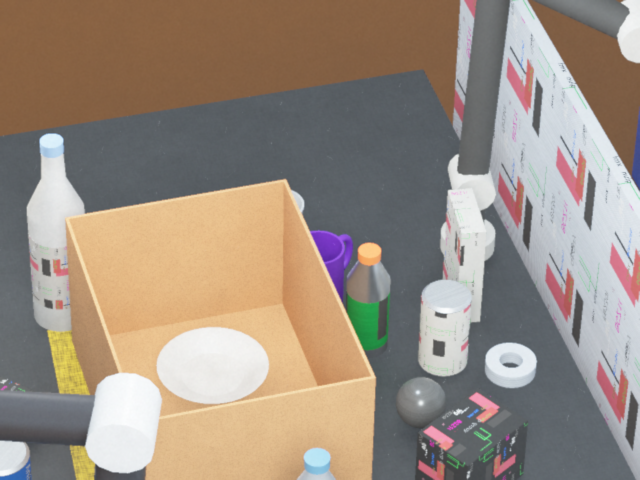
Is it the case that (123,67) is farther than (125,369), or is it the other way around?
(123,67)

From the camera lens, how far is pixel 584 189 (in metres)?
3.70

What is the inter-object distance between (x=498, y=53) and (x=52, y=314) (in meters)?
0.70

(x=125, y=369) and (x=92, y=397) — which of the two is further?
(x=125, y=369)

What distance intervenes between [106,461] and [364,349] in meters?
0.70

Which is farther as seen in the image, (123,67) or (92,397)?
(123,67)

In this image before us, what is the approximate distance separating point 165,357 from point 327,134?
561 millimetres

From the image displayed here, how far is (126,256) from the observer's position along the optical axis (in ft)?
11.85

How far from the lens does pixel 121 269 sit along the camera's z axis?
11.885 ft

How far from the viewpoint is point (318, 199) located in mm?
3927

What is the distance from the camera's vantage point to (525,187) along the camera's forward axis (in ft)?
12.99

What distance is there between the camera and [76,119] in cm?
526.2

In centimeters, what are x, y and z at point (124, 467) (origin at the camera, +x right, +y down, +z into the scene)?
(-21.9, 25.5, 304.1)

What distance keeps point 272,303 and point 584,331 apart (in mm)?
442

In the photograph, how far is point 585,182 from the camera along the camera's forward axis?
12.100 feet

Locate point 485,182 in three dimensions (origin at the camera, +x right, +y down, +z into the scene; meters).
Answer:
(0.228, -0.079, 3.732)

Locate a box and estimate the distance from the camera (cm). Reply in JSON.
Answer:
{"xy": [465, 245], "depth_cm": 363.6}

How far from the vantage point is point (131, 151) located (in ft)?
13.14
